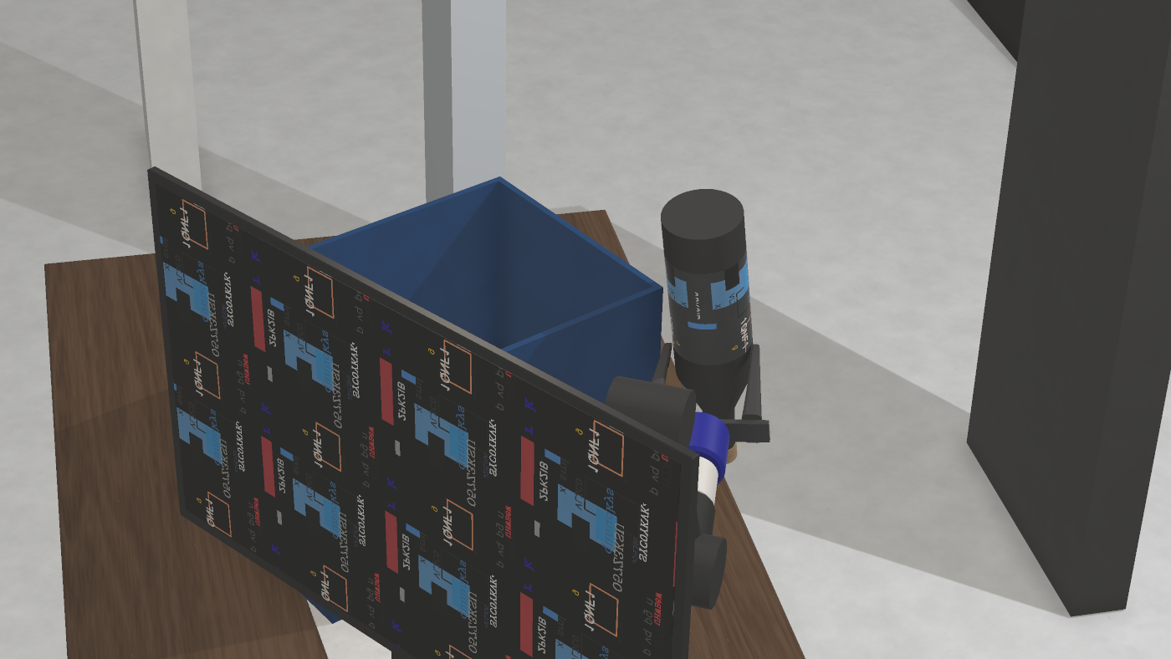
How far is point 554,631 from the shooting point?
68.90 inches

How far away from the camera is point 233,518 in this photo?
6.565ft

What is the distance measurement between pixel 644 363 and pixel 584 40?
2889 mm

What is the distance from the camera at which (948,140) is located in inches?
186.24

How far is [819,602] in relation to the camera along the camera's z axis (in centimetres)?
353.0

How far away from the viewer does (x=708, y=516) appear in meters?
2.05

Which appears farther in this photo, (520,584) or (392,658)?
(392,658)

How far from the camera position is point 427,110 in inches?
159.38

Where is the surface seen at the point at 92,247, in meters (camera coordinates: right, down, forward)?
(-0.904, -0.150, 4.330)

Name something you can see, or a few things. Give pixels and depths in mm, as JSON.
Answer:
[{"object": "bottle", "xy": [708, 298], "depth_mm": 2165}]

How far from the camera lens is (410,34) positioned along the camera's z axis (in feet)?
16.67

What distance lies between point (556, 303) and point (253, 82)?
263.7cm

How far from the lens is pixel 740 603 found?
2187mm

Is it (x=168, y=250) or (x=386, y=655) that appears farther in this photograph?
(x=386, y=655)

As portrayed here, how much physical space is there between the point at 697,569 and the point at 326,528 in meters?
0.32

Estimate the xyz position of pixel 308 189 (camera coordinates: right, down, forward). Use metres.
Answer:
(-0.531, -0.268, 4.522)

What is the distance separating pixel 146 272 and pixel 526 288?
0.49 metres

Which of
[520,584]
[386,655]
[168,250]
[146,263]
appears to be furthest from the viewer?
[146,263]
